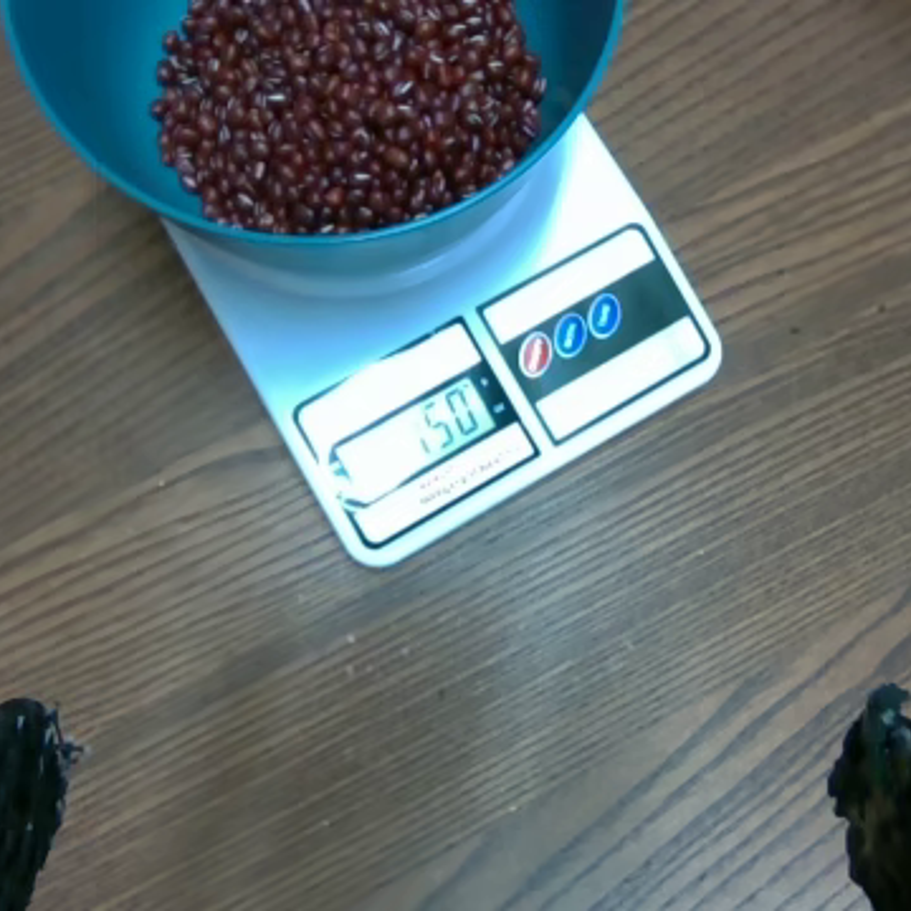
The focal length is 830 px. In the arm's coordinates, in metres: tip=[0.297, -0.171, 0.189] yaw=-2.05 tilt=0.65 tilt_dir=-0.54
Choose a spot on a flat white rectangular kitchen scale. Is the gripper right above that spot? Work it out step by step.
Flat white rectangular kitchen scale: pixel (626, 229)
Going straight down, the gripper lands at: (436, 663)
Offset right in the picture ≈ 0.066 m
Offset up in the picture ≈ 0.154 m
Picture right, in the arm's axes = (cos(yaw), sin(yaw)) = (cos(-2.05), sin(-2.05)) = (-0.461, -0.887)
Picture up, in the arm's axes = (-sin(yaw), cos(yaw)) = (0.887, -0.461)
Move = offset right × picture right + offset up × picture up = 0.066 × (-0.461, -0.887) + 0.154 × (0.887, -0.461) = (0.106, -0.130) m
Goal = tip + move = (0.297, -0.171) + (0.106, -0.130) = (0.403, -0.301) m
Length of the move = √(0.106² + (-0.130)²) = 0.168 m
Lined up (within 0.02 m)? 0.168 ≥ 0.02, so no
